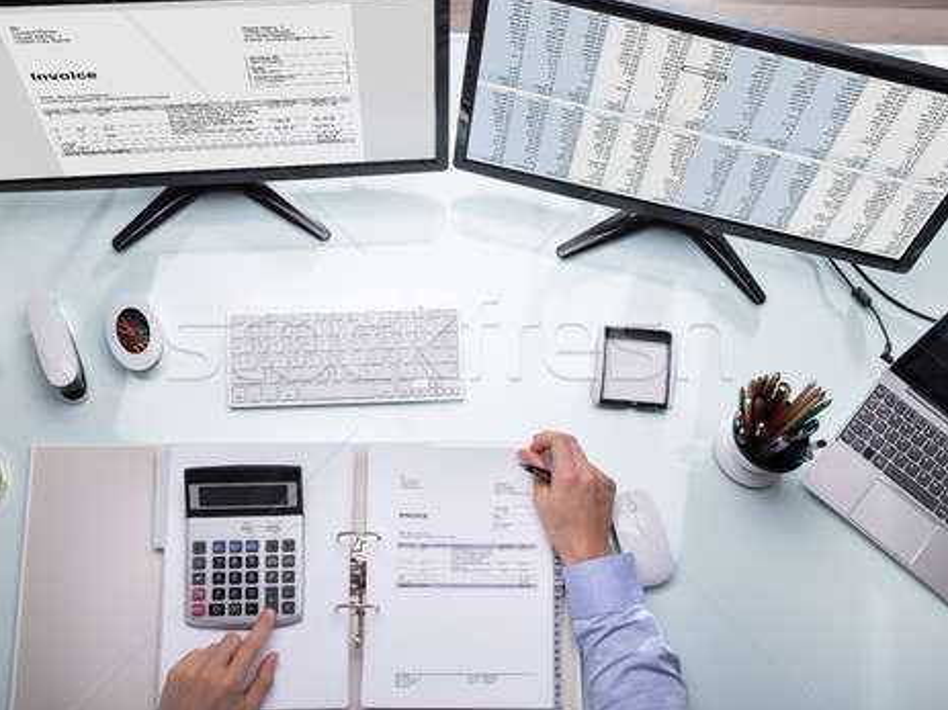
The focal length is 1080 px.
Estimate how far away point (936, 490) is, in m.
1.234
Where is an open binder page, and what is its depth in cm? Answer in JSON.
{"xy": [457, 584], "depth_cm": 119.0}
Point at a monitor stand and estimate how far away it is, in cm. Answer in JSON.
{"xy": [191, 195], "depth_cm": 134.3}
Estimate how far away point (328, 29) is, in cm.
110.9
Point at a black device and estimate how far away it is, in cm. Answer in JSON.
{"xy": [179, 80], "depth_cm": 114.5}
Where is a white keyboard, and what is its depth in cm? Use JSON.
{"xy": [345, 357], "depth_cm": 126.9}
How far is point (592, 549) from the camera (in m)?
1.182
